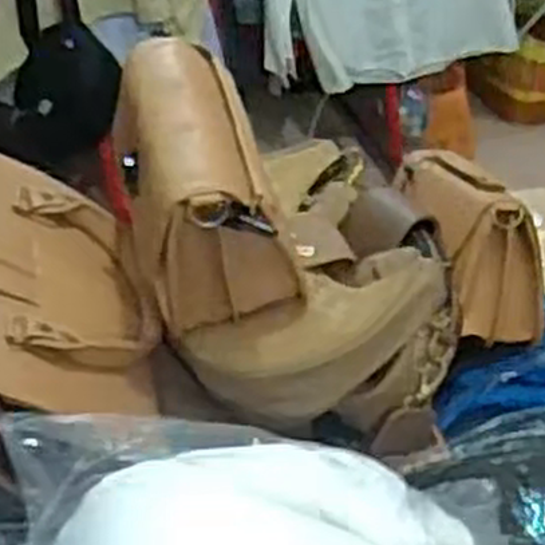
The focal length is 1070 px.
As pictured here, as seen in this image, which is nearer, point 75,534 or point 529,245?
point 75,534

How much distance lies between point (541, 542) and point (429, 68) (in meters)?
1.880

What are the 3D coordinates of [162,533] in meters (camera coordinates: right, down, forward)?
(-0.050, 0.121, 0.507)

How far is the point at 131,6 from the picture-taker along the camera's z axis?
2187 millimetres

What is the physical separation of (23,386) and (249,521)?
0.205 m

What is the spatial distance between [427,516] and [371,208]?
1.060ft

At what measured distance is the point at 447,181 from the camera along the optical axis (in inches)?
33.72

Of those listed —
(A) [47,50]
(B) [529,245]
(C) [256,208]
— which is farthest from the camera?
(A) [47,50]

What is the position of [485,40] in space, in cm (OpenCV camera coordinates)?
(49.3, -53.7, 244.6)

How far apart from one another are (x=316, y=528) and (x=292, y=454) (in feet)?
0.153

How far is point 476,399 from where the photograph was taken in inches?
31.41

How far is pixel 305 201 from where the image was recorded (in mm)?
851

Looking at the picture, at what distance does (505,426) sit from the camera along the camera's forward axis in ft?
2.568

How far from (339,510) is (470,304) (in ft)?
0.935

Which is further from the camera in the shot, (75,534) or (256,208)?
(256,208)

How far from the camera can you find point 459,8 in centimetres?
237.2

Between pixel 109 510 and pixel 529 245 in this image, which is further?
pixel 529 245

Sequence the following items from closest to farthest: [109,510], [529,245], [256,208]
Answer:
[109,510] < [256,208] < [529,245]

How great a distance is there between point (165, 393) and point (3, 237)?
0.150 metres

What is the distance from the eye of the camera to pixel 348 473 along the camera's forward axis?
0.573m

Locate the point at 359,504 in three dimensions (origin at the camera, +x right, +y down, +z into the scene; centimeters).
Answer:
(4.5, 12.0, 55.9)

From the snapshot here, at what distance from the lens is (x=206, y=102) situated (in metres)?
0.731

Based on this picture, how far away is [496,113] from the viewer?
9.368 feet
